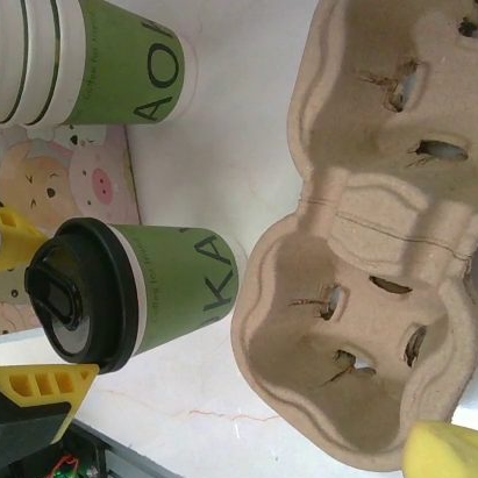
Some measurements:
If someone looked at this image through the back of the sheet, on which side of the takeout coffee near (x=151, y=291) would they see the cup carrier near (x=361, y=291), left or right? Left
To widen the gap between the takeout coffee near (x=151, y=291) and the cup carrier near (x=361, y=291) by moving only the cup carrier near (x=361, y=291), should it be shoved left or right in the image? Right
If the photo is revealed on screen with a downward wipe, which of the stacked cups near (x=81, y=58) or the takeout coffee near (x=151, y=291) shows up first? The stacked cups
